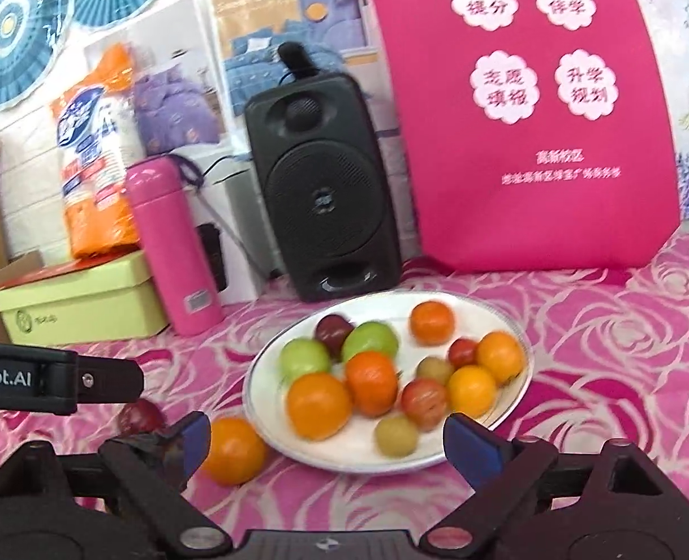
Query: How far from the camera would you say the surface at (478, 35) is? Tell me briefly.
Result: About 0.343 m.
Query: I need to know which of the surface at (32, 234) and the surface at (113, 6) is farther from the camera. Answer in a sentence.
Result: The surface at (32, 234) lies farther out.
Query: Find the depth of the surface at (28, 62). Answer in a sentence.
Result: That's 0.463 m.
